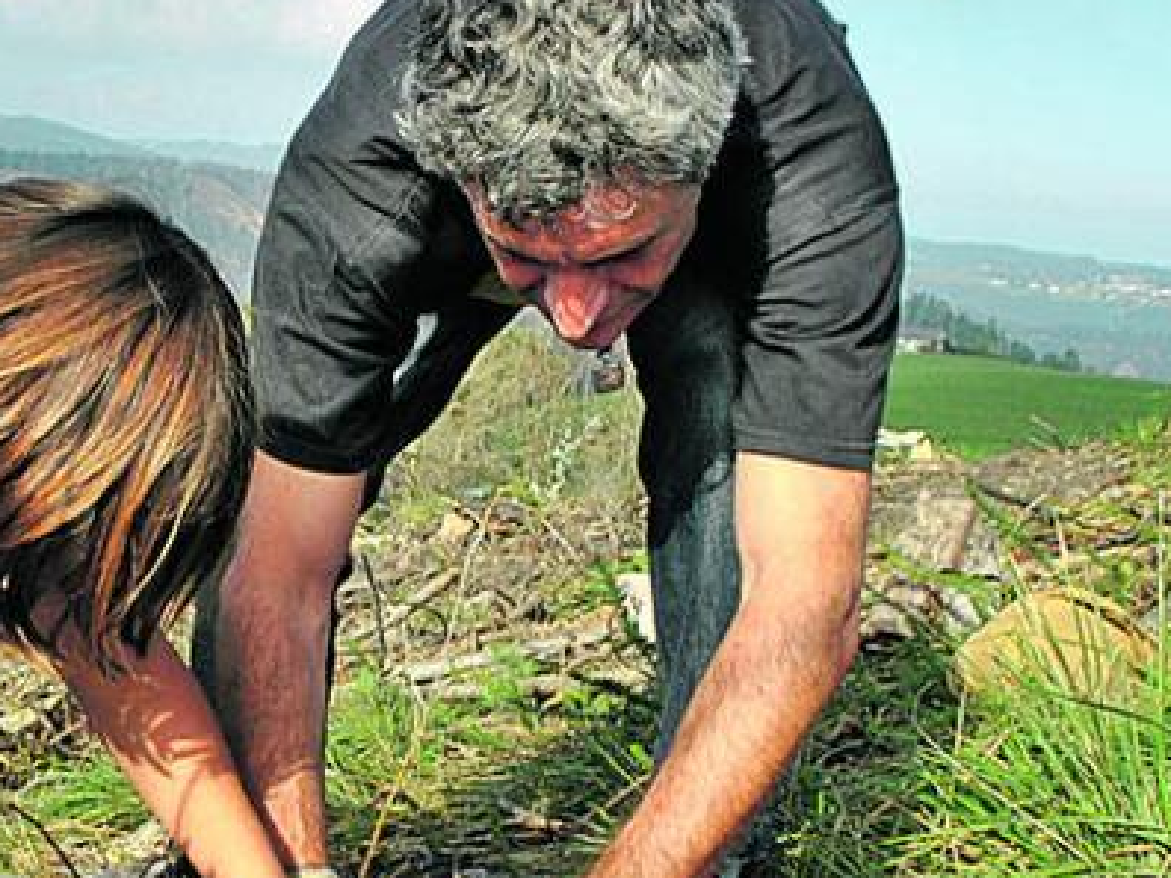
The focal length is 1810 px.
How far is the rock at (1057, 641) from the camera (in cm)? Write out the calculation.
Edge pixels: (956, 648), (1159, 651)
Physical size: about 36.7 cm
Size in the image = sqrt((1159 - 956)^2 + (651 - 648)^2) = 203 px
Depth = focal length * physical size / size in the image = 1810 * 36.7 / 203 = 327.2 cm
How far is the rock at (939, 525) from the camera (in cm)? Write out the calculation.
Edge pixels: (888, 547), (1000, 547)
Physical size: about 26.5 cm
Size in the image = 1000 - 888 = 112 px
Depth = focal length * physical size / size in the image = 1810 * 26.5 / 112 = 428.3 cm
